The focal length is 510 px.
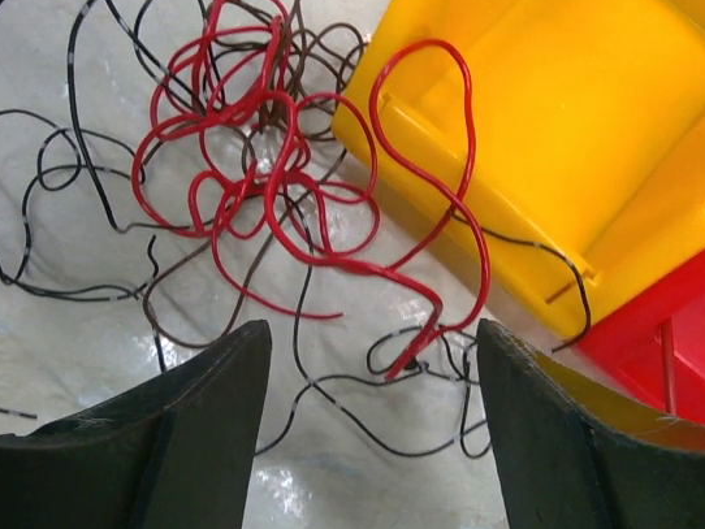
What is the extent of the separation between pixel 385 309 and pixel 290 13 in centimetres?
14.0

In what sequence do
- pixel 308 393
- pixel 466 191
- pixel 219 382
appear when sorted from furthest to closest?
pixel 308 393 > pixel 466 191 > pixel 219 382

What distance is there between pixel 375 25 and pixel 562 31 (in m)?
0.09

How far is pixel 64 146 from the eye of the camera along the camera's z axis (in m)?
0.22

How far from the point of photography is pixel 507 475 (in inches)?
4.50

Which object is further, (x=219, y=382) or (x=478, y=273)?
(x=478, y=273)

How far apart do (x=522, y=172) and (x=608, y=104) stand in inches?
2.11

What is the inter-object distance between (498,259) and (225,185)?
0.11 metres

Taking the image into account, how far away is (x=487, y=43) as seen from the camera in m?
0.23

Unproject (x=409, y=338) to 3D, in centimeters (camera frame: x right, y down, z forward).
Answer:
(2.3, 3.0, 20.9)

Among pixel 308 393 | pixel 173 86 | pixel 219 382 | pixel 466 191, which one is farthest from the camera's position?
pixel 173 86

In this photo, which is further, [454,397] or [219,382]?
[454,397]

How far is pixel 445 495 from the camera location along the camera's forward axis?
19.8 centimetres

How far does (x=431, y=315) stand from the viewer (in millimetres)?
210

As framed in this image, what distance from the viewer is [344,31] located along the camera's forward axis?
0.23 meters

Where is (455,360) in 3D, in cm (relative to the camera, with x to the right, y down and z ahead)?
(4.2, 3.9, 20.7)

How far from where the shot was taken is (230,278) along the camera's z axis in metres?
0.21

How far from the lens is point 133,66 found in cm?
22.9

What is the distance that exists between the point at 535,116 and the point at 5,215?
0.751ft

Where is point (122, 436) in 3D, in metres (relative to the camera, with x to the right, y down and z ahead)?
(-0.030, 0.023, 0.069)

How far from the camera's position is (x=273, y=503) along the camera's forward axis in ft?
0.64

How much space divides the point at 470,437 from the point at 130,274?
0.15m
